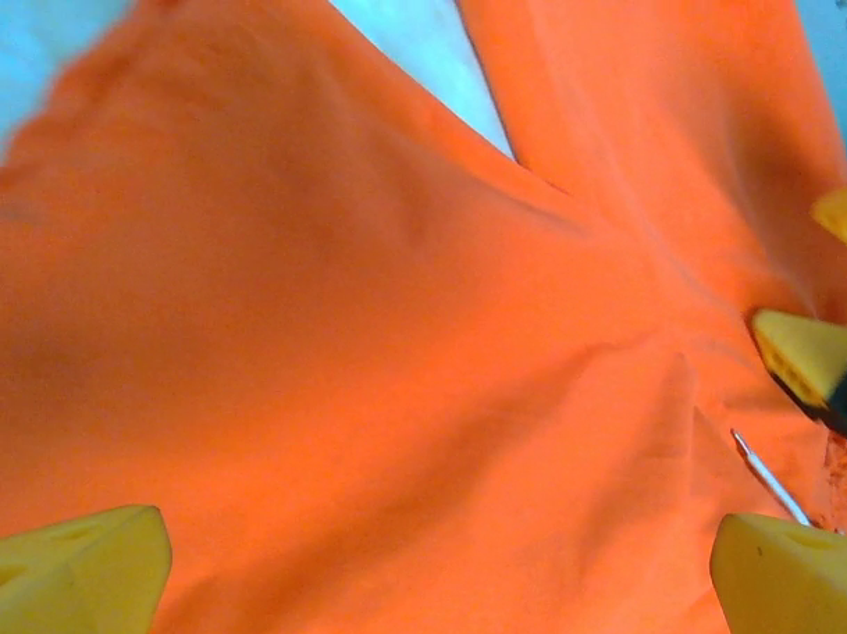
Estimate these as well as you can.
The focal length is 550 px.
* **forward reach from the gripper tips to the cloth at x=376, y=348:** 101mm.
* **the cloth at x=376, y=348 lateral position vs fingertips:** Left 22mm.
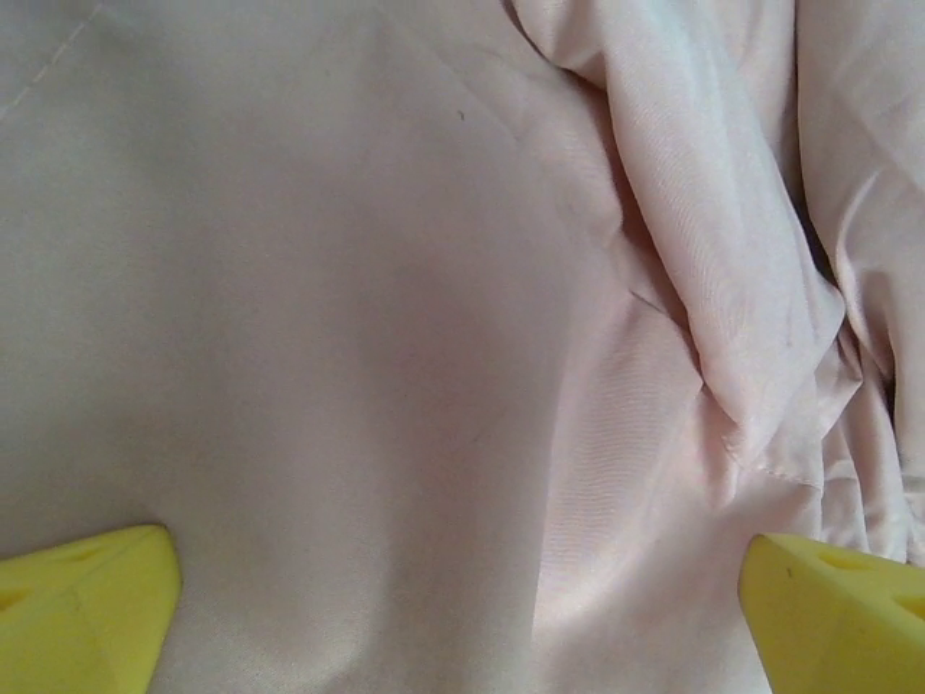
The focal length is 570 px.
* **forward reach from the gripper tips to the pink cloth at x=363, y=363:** 36mm.
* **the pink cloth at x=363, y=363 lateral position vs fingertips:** Left 20mm.
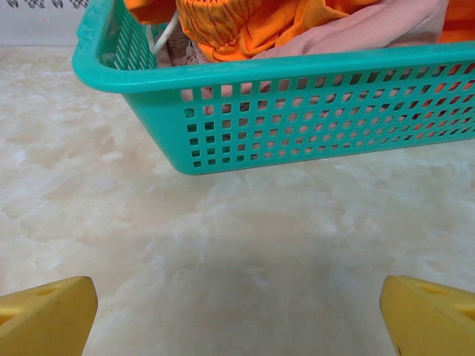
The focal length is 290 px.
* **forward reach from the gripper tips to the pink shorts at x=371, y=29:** 104mm.
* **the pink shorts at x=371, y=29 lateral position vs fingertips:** Right 71mm.
